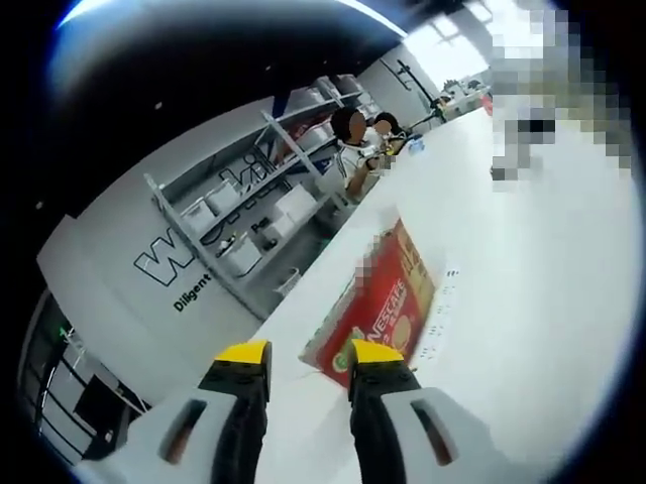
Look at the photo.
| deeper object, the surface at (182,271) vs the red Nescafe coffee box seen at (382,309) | surface at (182,271) |
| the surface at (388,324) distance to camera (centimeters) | 26 |
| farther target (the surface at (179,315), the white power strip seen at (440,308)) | surface at (179,315) |
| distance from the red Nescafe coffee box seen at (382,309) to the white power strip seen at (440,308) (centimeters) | 15 |
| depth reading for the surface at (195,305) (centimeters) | 198 |
